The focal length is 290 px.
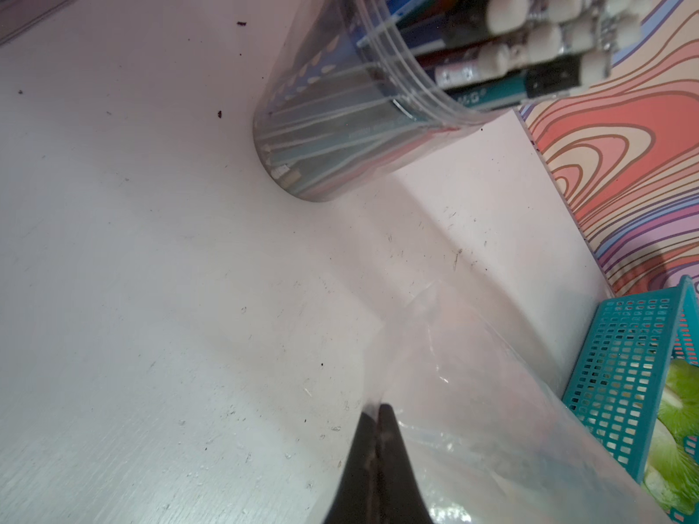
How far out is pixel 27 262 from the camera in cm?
15.8

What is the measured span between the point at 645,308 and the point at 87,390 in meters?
0.599

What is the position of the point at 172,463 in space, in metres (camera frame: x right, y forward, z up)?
(-0.103, 0.183, -0.111)

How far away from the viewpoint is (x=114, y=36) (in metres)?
0.174

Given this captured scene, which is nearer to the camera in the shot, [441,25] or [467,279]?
[441,25]

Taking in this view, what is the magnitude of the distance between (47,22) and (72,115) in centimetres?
4.4

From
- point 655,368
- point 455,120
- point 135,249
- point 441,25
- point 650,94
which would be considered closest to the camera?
point 441,25

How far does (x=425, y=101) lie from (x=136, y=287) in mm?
178

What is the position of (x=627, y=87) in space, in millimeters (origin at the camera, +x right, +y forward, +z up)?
(315, 303, 186)

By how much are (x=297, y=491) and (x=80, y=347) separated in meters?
0.161

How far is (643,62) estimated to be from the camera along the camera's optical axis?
281 millimetres

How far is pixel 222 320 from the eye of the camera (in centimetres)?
19.6

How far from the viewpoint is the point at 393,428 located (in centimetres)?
8.2

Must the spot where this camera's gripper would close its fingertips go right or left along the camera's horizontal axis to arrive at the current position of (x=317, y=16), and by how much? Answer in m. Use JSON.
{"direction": "left", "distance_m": 0.019}

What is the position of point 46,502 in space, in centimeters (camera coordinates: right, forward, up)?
(-14.8, 15.9, -11.1)

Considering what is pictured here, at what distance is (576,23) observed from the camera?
6.9 cm

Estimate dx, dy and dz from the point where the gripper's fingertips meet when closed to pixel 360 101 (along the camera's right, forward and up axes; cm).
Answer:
(-0.4, 1.5, 10.6)

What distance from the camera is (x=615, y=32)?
78 millimetres

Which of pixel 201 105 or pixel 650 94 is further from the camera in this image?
pixel 650 94

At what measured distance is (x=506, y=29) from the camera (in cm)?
6.2

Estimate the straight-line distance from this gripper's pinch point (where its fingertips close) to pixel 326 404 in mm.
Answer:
145

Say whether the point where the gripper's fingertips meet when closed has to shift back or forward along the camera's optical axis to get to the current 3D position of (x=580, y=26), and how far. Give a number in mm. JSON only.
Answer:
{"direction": "back", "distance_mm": 27}

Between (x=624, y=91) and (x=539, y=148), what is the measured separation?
11.2cm

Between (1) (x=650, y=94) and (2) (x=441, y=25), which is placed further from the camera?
(1) (x=650, y=94)

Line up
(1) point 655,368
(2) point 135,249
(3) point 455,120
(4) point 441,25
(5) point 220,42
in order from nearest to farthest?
(4) point 441,25, (3) point 455,120, (2) point 135,249, (5) point 220,42, (1) point 655,368

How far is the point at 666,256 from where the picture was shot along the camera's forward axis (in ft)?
1.385

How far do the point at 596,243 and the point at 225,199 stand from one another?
582 mm
